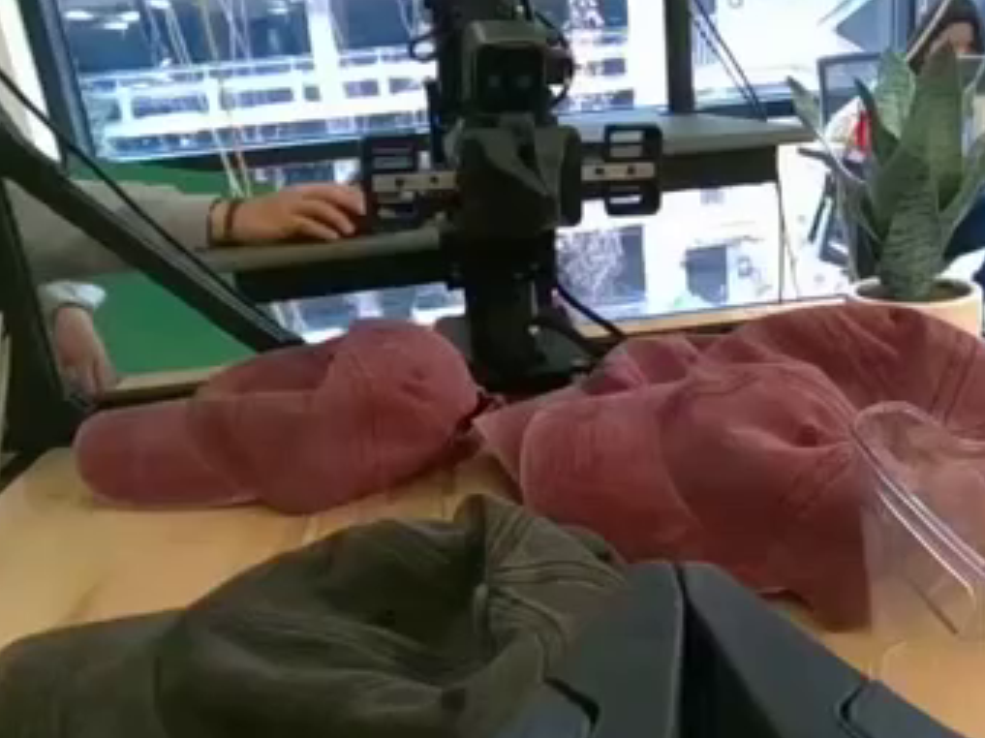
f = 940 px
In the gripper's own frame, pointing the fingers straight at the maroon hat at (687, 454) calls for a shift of 3.2 centimetres to the right and 11.4 centimetres down.
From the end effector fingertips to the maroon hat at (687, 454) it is 35.1 centimetres.
